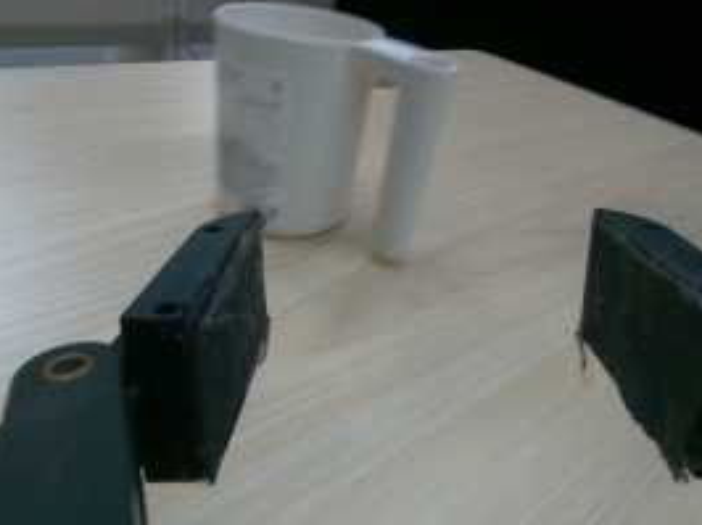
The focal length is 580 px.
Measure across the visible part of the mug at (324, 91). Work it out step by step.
Real size ≈ 11.4 cm
Edges: (291, 235), (343, 14)
Apparent size = √((343 − 291)² + (235 − 14)²) = 227 px
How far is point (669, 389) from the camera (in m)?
0.077
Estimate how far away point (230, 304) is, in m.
0.083
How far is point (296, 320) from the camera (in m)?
0.229
